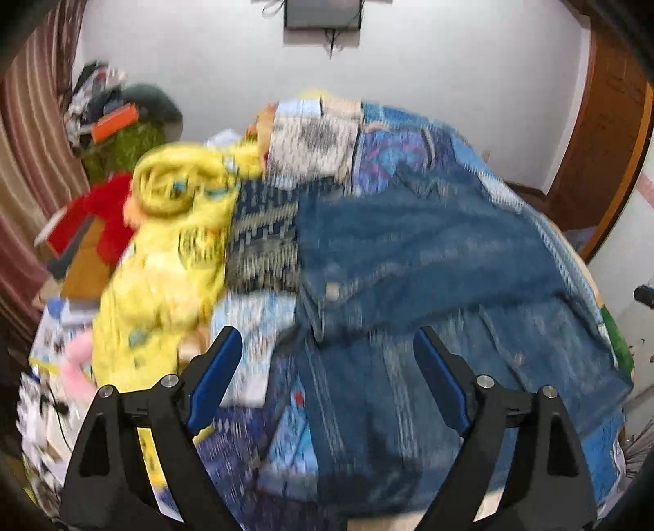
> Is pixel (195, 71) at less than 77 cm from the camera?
No.
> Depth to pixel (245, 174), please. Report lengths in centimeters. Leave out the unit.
45.7
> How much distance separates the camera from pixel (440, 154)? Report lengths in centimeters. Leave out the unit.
55.1
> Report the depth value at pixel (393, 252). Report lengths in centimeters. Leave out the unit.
32.1
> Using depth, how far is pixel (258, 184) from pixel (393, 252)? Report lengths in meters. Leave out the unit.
0.268
